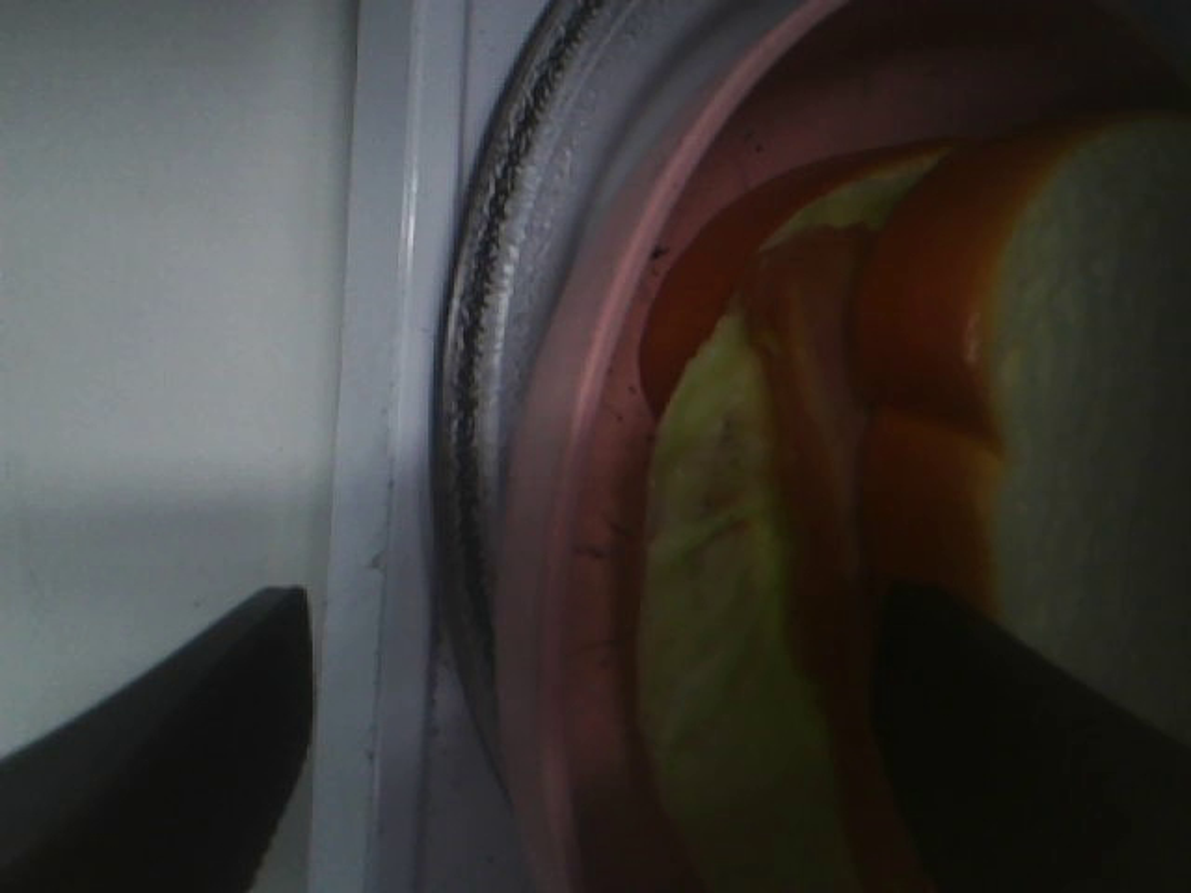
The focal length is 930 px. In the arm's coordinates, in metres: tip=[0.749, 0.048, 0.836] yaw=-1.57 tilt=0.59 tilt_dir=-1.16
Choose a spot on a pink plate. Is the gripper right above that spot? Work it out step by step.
Pink plate: at (570, 557)
Spot straight below the gripper: (499, 591)
Offset right in the picture ≈ -0.006 m (measured in the arm's xy plane; from this camera angle, the point appears right of the landing spot)
Offset up in the picture ≈ 0.015 m
Picture right, in the arm's axes = (cos(yaw), sin(yaw)) = (cos(-1.57), sin(-1.57)) = (0.001, -1.000)
Picture up, in the arm's axes = (-sin(yaw), cos(yaw)) = (1.000, 0.001)
Move = offset right × picture right + offset up × picture up = -0.006 × (0.001, -1.000) + 0.015 × (1.000, 0.001) = (0.015, 0.006) m
New position = tip + move = (0.749, 0.048) + (0.015, 0.006) = (0.764, 0.054) m
Distance to move = √(0.015² + 0.006²) = 0.016 m
Lined up (within 0.02 m)? 0.016 < 0.02, so yes
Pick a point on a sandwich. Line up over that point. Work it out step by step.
Sandwich: at (840, 430)
Spot straight below the gripper: (499, 591)
Offset right in the picture ≈ 0.045 m
Offset up in the picture ≈ 0.026 m
Picture right, in the arm's axes = (cos(yaw), sin(yaw)) = (cos(-1.57), sin(-1.57)) = (0.001, -1.000)
Picture up, in the arm's axes = (-sin(yaw), cos(yaw)) = (1.000, 0.001)
Move = offset right × picture right + offset up × picture up = 0.045 × (0.001, -1.000) + 0.026 × (1.000, 0.001) = (0.026, -0.045) m
New position = tip + move = (0.749, 0.048) + (0.026, -0.045) = (0.775, 0.003) m
Distance to move = √(0.026² + (-0.045)²) = 0.052 m
Lined up before the move (within 0.02 m)? 0.052 ≥ 0.02, so no
